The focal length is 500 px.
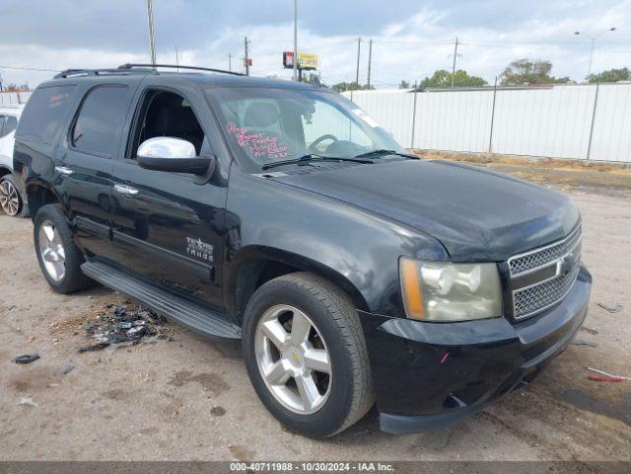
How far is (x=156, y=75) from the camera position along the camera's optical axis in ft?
11.9

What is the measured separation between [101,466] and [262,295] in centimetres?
113

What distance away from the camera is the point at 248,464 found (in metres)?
2.47

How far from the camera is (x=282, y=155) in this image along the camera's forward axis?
3.11 metres

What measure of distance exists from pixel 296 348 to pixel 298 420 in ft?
1.25

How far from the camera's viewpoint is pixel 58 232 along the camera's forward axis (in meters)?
4.46

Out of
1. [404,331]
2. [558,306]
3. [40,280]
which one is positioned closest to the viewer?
[404,331]

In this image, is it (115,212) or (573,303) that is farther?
(115,212)

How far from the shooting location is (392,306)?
218 centimetres

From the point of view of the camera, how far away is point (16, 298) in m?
4.62

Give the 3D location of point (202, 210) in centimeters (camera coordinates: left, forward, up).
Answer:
(66, 294, 15)

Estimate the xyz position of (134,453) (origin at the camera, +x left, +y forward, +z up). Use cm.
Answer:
(91, 254, -109)

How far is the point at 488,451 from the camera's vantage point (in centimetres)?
256

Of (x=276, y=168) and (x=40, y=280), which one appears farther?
(x=40, y=280)

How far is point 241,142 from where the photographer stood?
9.89ft

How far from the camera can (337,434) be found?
266cm

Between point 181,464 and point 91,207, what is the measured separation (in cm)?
228

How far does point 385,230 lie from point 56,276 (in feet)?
12.2

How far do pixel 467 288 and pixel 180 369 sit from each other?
205 centimetres

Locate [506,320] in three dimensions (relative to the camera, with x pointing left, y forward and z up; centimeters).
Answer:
(-85, 226, -37)

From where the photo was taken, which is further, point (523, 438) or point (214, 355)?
point (214, 355)

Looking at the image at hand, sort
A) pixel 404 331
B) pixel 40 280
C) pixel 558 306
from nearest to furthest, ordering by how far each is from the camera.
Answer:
pixel 404 331 → pixel 558 306 → pixel 40 280

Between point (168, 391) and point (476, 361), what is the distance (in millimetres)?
1907
